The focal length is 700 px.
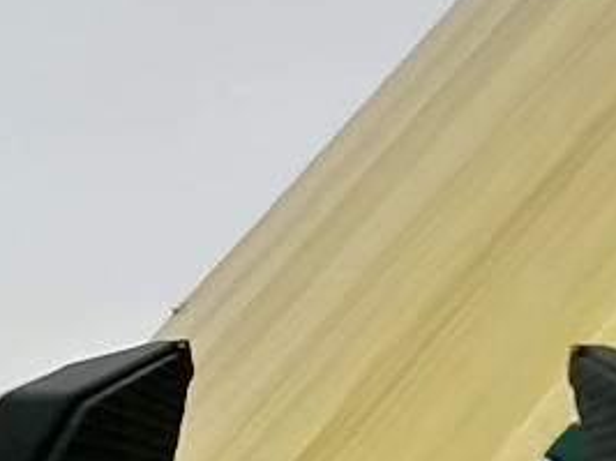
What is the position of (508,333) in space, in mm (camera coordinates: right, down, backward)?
(85, 43, -286)

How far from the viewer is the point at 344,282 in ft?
1.510

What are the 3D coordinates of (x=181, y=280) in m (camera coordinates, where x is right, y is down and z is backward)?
(-0.139, 0.056, -0.779)

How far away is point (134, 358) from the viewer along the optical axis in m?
0.089

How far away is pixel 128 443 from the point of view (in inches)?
3.13

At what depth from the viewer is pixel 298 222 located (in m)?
0.642

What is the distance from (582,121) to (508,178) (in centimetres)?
5.0

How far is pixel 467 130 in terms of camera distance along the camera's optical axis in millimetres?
500

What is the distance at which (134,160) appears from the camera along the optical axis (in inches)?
29.26

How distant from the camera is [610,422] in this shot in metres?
0.083

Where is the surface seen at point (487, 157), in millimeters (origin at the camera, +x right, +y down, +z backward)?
(115, -46, -442)

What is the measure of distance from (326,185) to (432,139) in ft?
0.499

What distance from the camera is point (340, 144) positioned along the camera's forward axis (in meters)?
0.748

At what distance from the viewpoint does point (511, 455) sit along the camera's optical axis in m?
0.229
